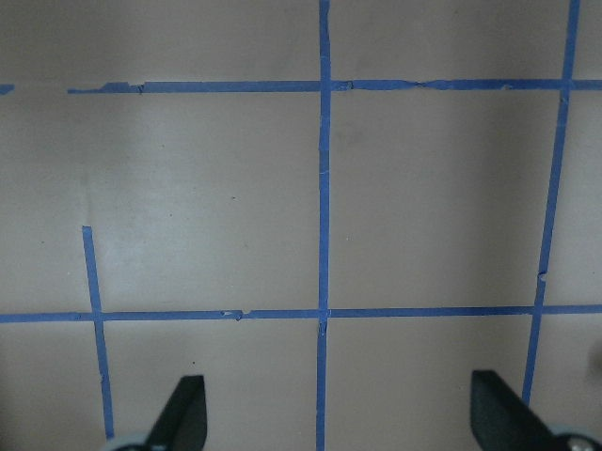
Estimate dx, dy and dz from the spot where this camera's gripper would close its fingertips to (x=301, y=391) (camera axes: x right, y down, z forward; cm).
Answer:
(-1.3, 13.3, 34.3)

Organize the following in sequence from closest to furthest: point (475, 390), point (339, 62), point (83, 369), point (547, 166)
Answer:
point (475, 390)
point (339, 62)
point (547, 166)
point (83, 369)

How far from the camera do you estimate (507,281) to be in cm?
47.6

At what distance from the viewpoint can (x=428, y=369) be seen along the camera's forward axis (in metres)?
0.500

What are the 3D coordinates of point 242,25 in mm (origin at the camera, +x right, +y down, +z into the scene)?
(-57, -188, 412)

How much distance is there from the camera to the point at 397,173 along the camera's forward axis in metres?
0.447

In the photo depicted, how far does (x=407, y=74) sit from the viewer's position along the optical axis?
42.5cm

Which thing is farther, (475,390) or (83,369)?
(83,369)

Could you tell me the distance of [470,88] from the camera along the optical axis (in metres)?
0.429

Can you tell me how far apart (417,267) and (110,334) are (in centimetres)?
34.4

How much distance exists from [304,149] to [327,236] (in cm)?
9.3

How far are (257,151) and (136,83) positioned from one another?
132 mm

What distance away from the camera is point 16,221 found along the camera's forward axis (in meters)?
0.451

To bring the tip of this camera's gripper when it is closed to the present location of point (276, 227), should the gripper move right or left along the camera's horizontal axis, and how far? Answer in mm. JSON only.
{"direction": "left", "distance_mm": 40}

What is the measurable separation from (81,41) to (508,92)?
41.4cm

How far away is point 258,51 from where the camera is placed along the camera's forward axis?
0.417 metres

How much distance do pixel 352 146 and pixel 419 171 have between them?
2.93 inches

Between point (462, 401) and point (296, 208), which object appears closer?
point (296, 208)

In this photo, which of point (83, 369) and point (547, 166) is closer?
point (547, 166)

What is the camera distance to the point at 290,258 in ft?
1.528

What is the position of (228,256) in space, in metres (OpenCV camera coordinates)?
(-0.079, 0.032, 0.464)

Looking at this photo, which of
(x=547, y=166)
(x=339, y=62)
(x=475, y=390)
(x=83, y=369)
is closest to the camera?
(x=475, y=390)

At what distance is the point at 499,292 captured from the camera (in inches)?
18.87

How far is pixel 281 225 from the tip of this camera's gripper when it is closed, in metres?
0.305

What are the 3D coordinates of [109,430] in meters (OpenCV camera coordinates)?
(-0.227, 0.241, 0.511)

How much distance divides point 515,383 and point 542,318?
8.4cm

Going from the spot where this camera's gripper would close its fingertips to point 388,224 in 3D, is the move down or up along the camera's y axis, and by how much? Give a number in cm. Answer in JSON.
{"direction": "up", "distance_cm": 5.9}
